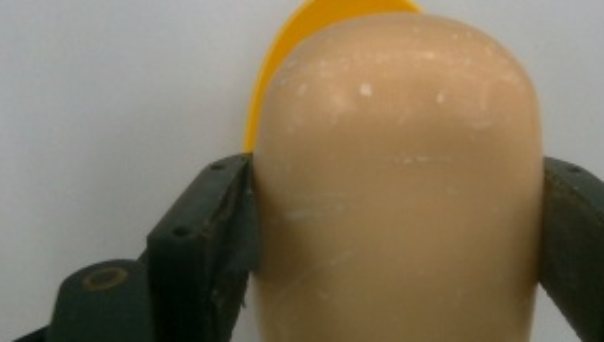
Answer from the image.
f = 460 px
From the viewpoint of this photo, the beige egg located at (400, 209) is three inches away.
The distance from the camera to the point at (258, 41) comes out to seven inches.
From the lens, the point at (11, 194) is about seven inches away.
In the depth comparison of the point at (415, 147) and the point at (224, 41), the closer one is the point at (415, 147).
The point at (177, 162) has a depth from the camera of seven inches.
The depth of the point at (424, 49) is three inches.
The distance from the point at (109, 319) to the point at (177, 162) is five inches.
